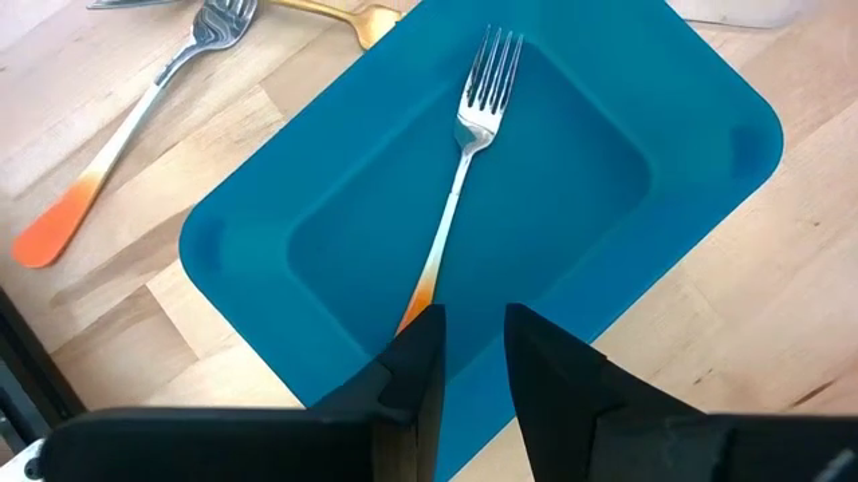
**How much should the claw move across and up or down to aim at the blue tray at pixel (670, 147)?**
right by 97 millimeters, then up by 30 millimeters

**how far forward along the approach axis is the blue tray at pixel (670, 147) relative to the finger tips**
102 millimeters

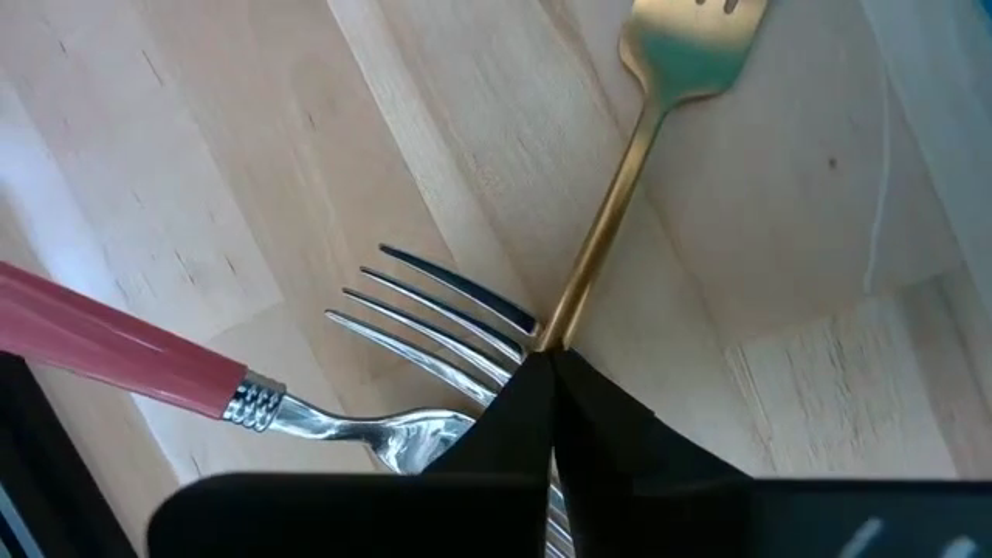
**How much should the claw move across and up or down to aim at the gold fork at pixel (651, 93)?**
right by 20 millimeters, then up by 57 millimeters

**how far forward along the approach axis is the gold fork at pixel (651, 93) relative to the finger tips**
12 millimeters

